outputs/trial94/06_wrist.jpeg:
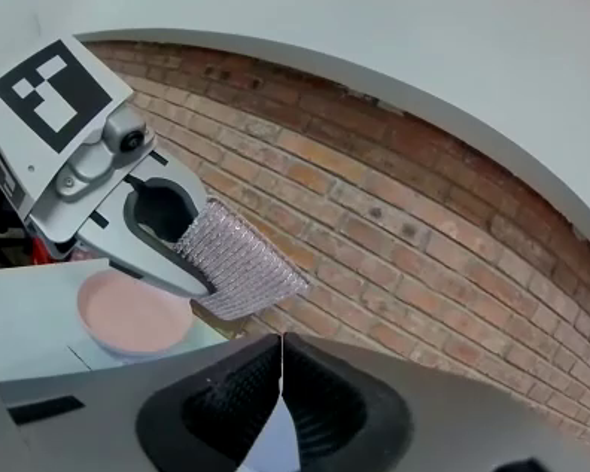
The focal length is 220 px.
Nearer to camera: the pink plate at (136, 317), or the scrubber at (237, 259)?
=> scrubber
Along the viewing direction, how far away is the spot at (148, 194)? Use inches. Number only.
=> 6
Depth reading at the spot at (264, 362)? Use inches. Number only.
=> 4
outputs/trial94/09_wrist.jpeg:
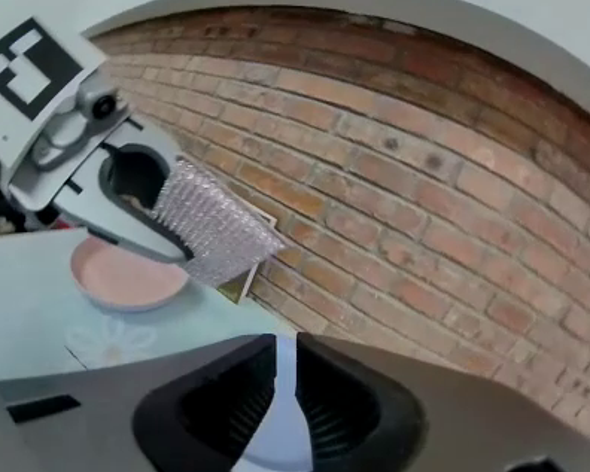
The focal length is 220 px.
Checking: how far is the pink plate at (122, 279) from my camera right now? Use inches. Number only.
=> 16
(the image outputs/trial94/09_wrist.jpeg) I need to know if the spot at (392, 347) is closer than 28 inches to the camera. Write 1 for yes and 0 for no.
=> 1
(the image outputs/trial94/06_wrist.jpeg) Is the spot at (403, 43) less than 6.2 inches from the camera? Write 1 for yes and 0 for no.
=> 0
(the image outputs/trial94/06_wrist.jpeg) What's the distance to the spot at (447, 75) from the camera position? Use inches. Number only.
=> 12
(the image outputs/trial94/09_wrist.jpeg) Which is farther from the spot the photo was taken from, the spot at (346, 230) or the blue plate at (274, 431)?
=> spot at (346, 230)
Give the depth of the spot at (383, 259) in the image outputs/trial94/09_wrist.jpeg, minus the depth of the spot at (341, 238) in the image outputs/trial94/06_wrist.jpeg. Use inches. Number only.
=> -4
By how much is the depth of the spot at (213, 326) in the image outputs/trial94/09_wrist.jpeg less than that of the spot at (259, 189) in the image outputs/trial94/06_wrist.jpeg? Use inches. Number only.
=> 5
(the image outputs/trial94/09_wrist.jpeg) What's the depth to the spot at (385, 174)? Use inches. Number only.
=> 16
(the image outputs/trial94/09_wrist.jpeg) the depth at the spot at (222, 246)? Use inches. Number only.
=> 6
